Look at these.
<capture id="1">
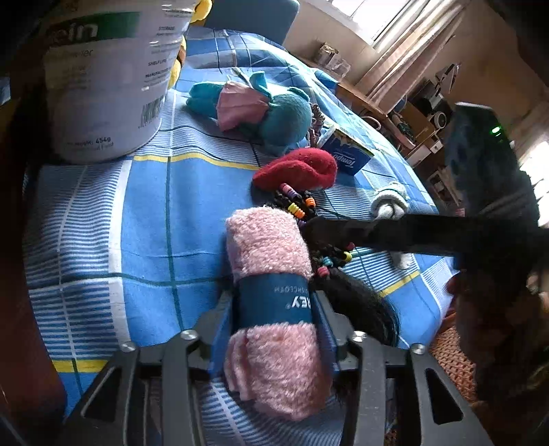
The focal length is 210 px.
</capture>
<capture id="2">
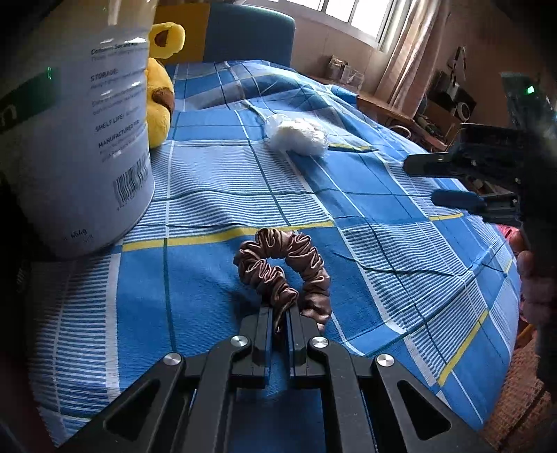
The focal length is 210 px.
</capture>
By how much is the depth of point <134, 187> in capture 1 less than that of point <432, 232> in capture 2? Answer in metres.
0.092 metres

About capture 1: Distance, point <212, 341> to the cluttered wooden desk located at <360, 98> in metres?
about 1.129 metres

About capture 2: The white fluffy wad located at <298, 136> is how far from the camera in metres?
about 0.216 metres

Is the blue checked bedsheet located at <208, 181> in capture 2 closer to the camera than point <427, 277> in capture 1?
yes

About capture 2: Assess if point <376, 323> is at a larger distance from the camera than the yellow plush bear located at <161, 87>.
no

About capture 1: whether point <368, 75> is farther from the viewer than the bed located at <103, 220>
yes

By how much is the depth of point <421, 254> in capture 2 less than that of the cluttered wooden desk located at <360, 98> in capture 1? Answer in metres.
0.617 metres

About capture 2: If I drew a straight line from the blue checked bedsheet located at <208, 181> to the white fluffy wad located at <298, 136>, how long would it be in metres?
about 0.112 metres

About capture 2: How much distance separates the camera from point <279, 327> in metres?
about 0.101 metres

